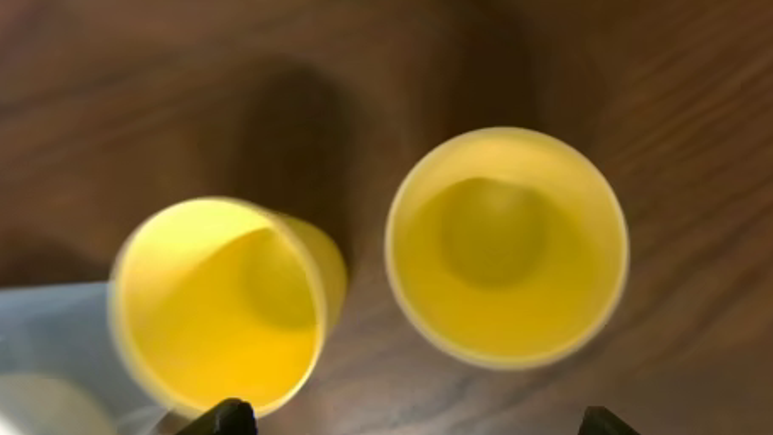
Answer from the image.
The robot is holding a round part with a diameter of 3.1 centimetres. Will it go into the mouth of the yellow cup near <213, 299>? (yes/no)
Yes
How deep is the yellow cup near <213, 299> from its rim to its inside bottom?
Around 8.3 centimetres
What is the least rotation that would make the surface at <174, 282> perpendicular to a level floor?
Around 3 degrees
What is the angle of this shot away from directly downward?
Around 9 degrees
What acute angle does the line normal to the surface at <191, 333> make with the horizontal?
Around 6 degrees
